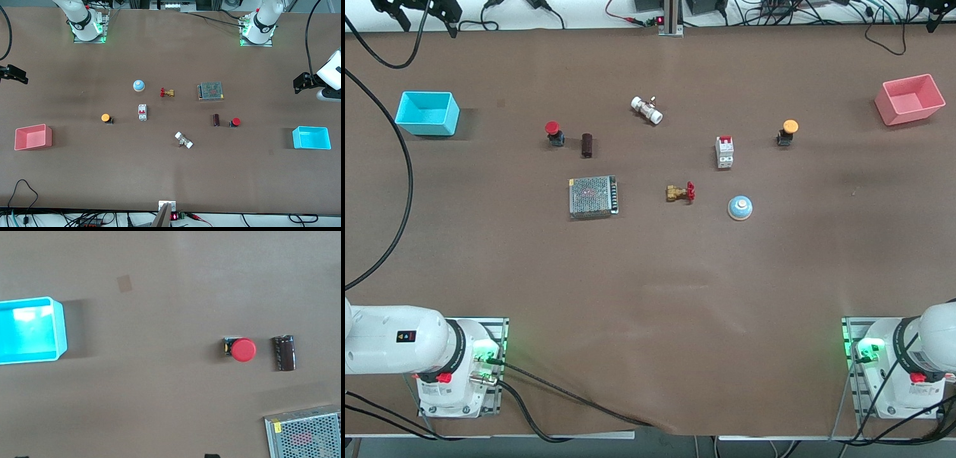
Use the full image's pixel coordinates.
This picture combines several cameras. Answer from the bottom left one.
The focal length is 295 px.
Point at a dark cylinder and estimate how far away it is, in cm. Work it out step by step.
Position in the image: (283, 353)
Edge pixels: (282, 335), (286, 370)
Span in the image = √((286 − 282)² + (370 − 335)²) = 35 px
Actual span ≈ 6.5 cm
Distance = focal length × actual span / span in the image = 295 × 6.5 / 35 = 54.8 cm
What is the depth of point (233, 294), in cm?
53.7
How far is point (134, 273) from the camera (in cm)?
54.6
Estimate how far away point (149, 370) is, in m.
0.567
